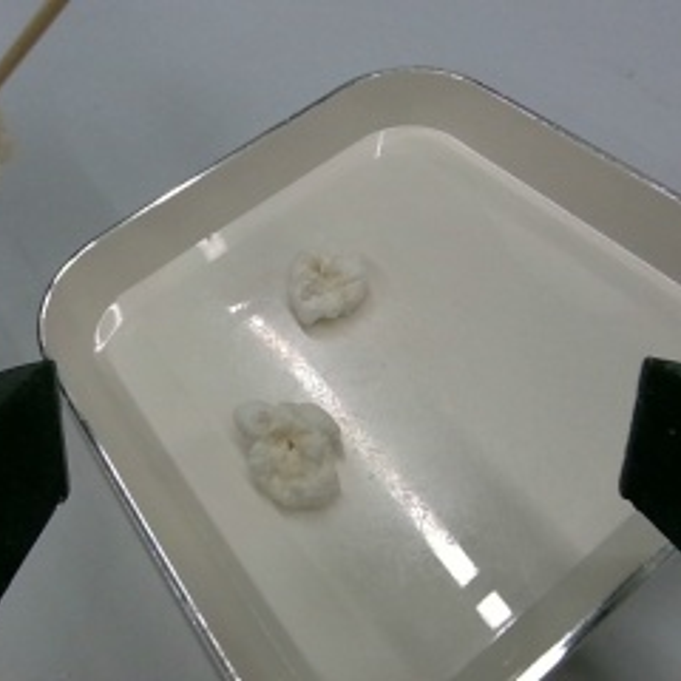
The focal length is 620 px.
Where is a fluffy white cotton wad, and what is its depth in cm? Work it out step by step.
Position in the image: (324, 288)
Endpoints: (290, 289), (367, 289)
Apparent size = 367 - 290 = 77 px
True size ≈ 2.0 cm
Distance from the camera = focal length * true size / apparent size = 620 * 2.0 / 77 = 16.1 cm
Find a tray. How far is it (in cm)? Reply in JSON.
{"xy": [554, 273], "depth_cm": 16.6}
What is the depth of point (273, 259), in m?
0.185
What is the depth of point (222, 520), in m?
0.145
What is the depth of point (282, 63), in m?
0.243
